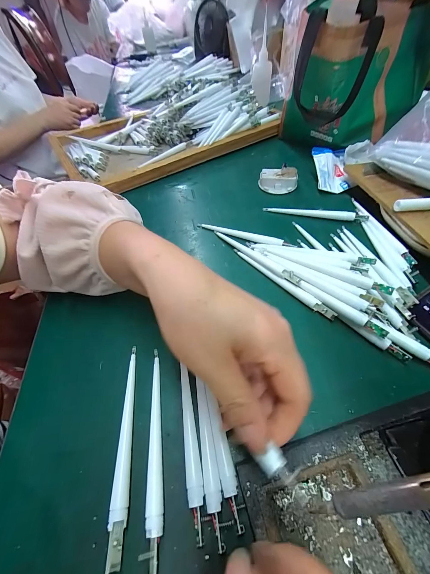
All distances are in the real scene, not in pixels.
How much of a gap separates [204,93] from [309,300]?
1.677 feet

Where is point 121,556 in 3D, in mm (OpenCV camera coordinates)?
(-57, 166, 143)

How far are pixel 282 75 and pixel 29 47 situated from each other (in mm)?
1924

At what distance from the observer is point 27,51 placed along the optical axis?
1590 millimetres

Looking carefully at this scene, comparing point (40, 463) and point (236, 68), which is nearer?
point (40, 463)

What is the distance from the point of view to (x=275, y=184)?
38.3 centimetres

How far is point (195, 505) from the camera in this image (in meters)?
0.15

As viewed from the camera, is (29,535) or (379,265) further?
(379,265)

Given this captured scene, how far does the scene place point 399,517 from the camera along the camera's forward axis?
14.0 centimetres

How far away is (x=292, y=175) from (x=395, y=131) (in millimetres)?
136

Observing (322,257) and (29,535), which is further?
(322,257)

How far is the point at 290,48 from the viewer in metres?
0.58

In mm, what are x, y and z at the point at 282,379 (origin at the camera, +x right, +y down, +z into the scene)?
(39, 53, 131)

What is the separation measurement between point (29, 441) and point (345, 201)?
47.1 centimetres

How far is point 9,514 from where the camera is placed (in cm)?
16.4

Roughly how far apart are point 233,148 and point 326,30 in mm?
208

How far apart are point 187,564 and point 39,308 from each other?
34.4cm

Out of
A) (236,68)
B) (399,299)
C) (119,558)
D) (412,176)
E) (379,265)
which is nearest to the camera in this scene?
(119,558)

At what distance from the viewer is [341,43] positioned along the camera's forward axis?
0.32 meters

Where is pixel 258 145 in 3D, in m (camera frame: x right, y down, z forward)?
(0.096, -0.303, 0.505)

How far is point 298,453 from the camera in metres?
0.17

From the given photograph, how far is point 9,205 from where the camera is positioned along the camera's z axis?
21.7 cm

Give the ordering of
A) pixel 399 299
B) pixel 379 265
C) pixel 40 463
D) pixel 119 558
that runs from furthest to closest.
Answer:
pixel 379 265 → pixel 399 299 → pixel 40 463 → pixel 119 558
